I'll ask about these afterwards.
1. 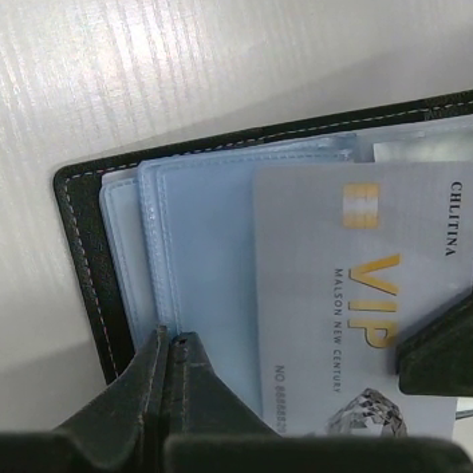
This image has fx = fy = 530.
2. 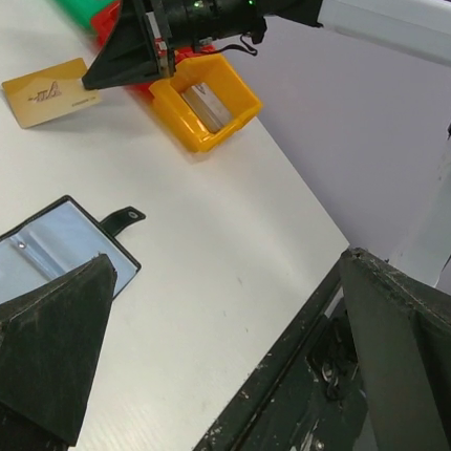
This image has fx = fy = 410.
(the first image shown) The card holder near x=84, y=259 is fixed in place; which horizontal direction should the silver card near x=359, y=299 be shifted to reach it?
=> Left.
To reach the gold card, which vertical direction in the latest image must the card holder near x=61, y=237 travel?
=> Up.
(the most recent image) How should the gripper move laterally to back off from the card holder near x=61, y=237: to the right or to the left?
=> Right.
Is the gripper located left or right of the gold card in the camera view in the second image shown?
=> Right.
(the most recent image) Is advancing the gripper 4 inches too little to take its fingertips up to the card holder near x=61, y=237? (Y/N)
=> Y.
